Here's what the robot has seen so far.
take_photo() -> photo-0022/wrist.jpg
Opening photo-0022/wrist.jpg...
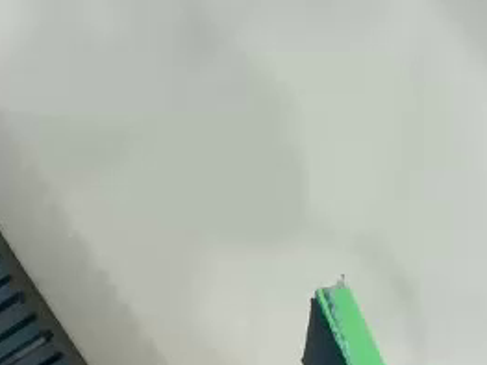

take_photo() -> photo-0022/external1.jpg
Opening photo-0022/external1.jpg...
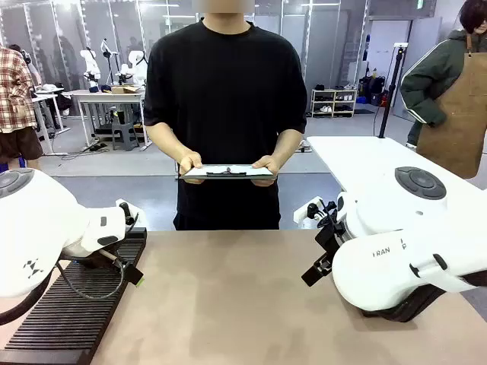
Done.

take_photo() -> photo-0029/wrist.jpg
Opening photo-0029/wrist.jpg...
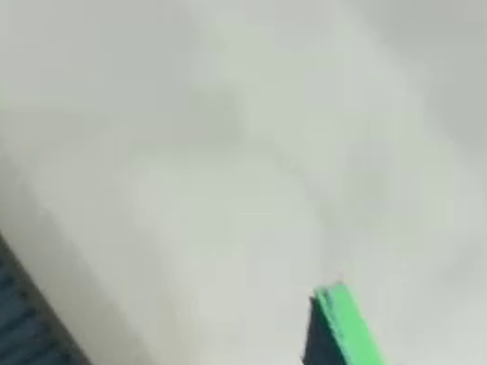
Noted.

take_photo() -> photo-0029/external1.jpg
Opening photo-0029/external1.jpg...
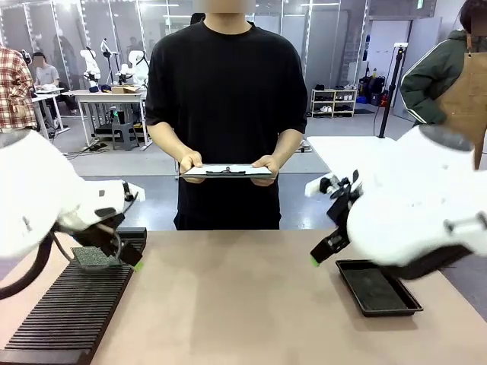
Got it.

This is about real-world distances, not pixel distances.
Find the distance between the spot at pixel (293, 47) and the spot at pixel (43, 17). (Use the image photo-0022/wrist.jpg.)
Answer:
about 97 millimetres
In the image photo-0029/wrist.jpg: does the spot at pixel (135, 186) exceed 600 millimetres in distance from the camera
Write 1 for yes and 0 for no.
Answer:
0
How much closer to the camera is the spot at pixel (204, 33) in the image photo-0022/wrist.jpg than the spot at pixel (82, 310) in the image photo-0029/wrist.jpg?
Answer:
44 millimetres
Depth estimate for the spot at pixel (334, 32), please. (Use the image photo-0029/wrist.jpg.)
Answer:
about 305 millimetres
